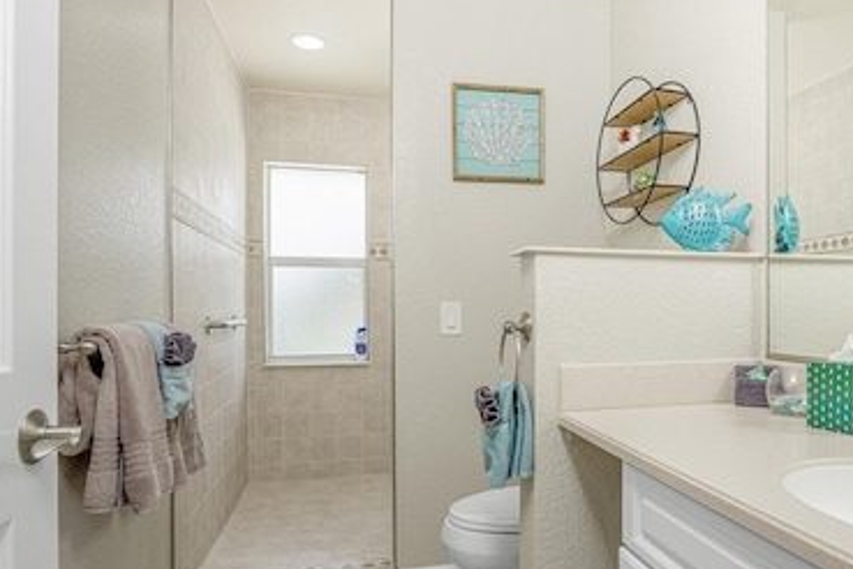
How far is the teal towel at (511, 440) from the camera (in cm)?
137.3
